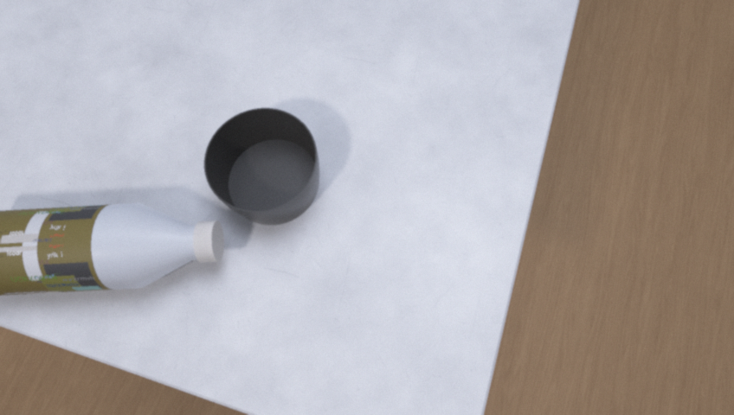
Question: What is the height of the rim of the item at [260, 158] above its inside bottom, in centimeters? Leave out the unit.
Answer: 4.5

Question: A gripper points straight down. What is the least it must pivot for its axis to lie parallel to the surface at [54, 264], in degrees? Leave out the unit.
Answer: 55

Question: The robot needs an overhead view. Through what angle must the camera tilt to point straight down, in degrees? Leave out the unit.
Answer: 18

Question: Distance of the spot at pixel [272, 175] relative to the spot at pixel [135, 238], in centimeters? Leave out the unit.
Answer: 11.7

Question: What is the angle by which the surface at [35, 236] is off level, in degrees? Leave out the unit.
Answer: 3

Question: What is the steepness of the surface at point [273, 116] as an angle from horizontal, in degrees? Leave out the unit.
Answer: 87

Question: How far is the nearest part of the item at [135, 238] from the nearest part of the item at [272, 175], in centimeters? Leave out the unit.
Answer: 1.3

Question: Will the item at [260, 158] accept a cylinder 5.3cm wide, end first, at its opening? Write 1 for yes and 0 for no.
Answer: 1

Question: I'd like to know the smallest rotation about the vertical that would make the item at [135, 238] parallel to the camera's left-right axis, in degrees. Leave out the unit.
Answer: 3

